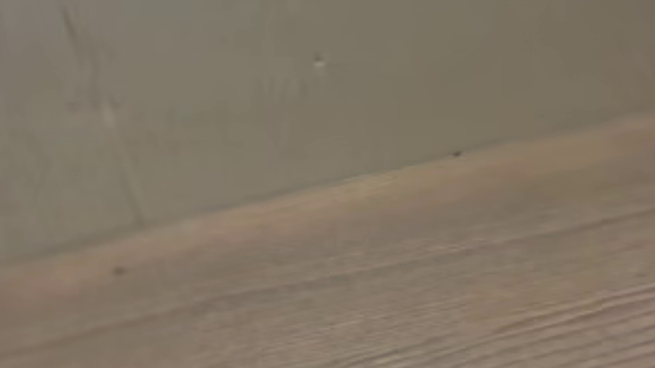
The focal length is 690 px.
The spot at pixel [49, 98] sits 60.5cm from the camera.
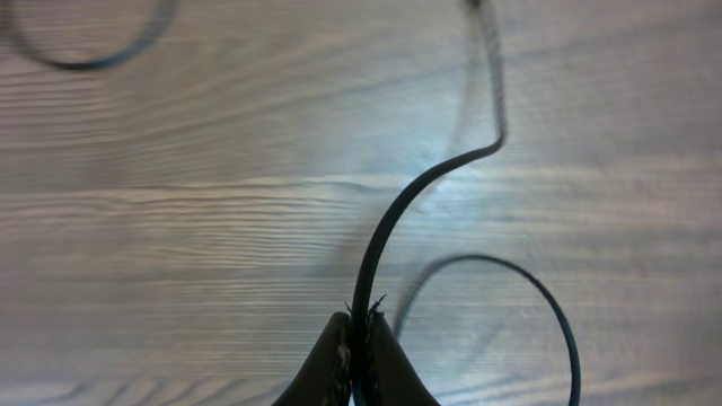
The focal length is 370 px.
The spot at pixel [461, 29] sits 29.7cm from the camera.
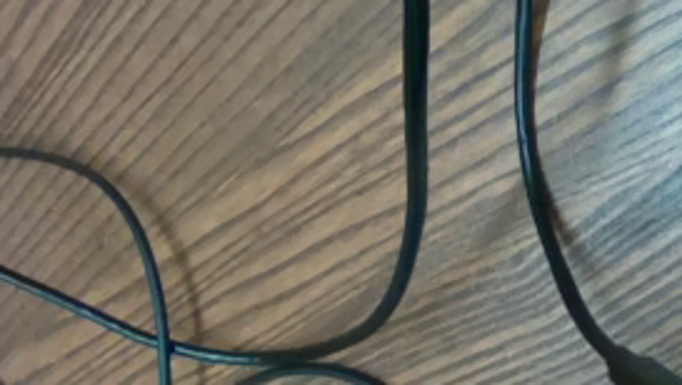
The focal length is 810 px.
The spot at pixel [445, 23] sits 24.5cm from the camera.
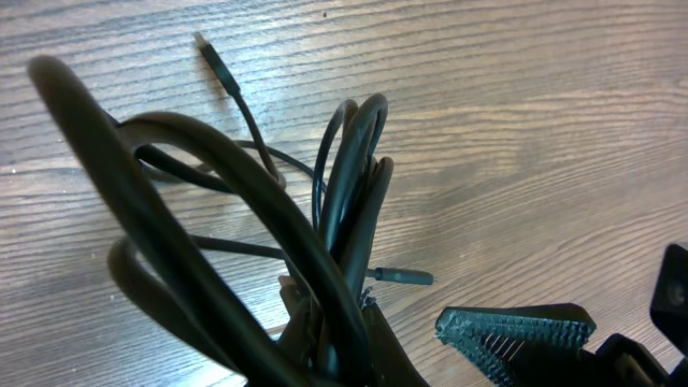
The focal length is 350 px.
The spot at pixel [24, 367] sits 21.6cm from the camera.
